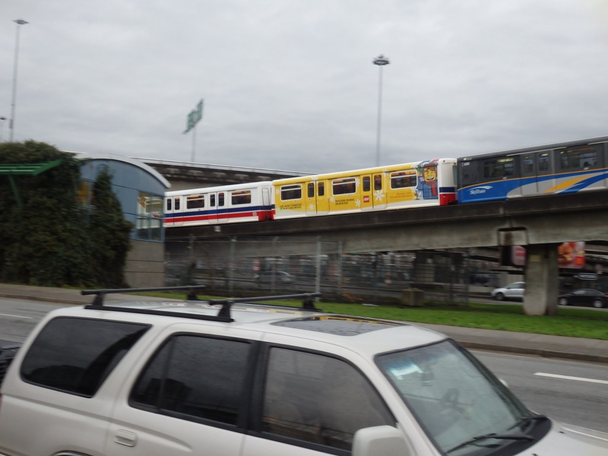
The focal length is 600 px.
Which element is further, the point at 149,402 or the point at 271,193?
the point at 271,193

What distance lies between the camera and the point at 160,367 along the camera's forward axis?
3.27 meters

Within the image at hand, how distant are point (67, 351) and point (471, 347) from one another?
12.1 metres

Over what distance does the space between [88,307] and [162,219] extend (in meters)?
32.1

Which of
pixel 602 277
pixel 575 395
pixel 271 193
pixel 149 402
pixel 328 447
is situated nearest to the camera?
pixel 328 447

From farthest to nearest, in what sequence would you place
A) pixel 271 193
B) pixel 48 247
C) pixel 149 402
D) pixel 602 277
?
pixel 602 277 → pixel 271 193 → pixel 48 247 → pixel 149 402

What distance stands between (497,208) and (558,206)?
263 centimetres

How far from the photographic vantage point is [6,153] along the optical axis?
29609mm

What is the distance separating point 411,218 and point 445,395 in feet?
88.9

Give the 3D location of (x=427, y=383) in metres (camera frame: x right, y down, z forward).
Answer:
(0.61, 0.77, 2.99)

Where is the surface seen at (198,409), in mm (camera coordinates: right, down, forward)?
(-538, 926, 3086)

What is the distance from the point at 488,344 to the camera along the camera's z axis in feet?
47.2

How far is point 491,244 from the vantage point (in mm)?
27969

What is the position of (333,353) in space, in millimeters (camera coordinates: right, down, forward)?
(138, 591, 2848)

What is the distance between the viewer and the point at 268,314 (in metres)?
3.60

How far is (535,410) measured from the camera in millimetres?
8031

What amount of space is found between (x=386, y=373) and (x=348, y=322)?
73 cm

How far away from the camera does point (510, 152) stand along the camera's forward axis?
26797mm

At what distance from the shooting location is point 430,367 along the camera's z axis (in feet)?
10.2

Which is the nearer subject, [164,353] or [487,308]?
[164,353]

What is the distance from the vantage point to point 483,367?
366 cm

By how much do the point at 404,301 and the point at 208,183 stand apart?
1213 inches

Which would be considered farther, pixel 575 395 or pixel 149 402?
pixel 575 395
